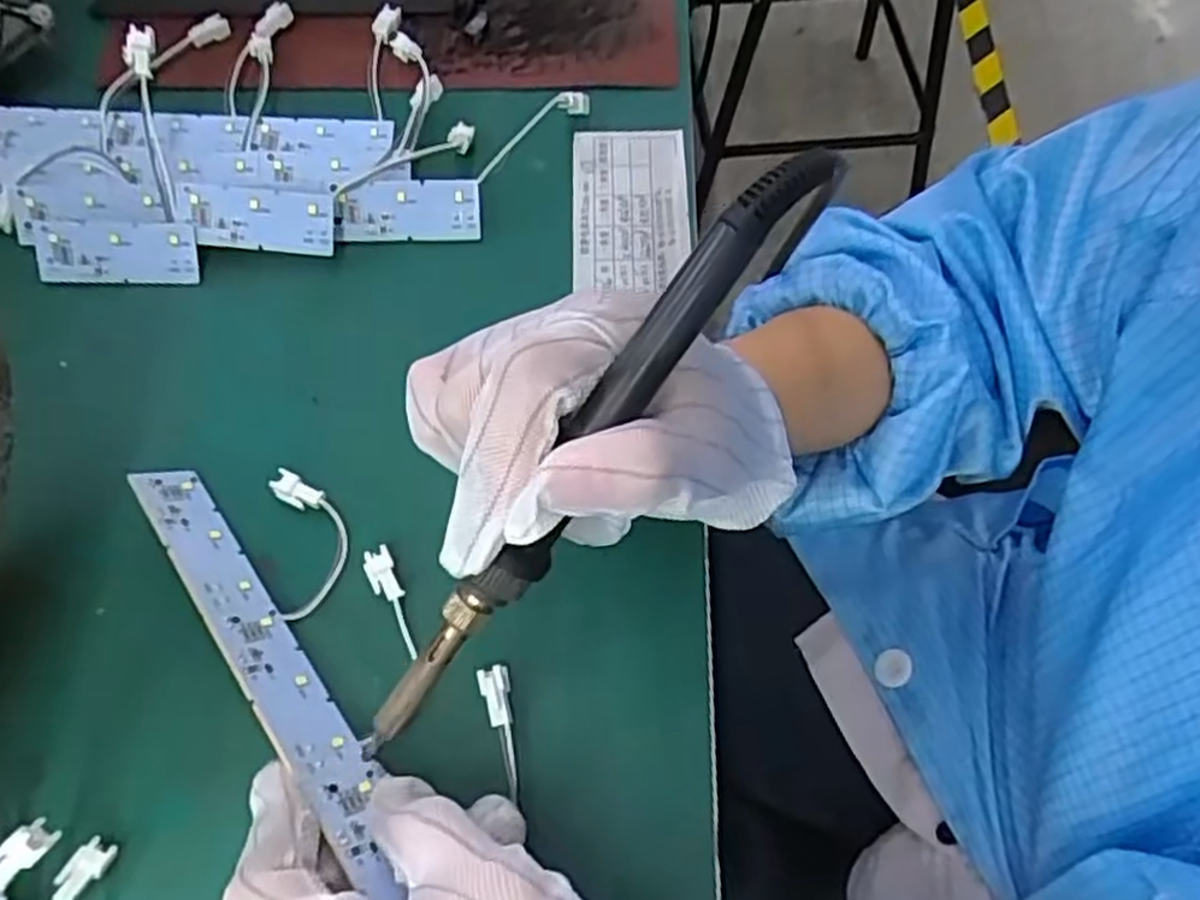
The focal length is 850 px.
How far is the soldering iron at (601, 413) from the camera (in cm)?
22.7
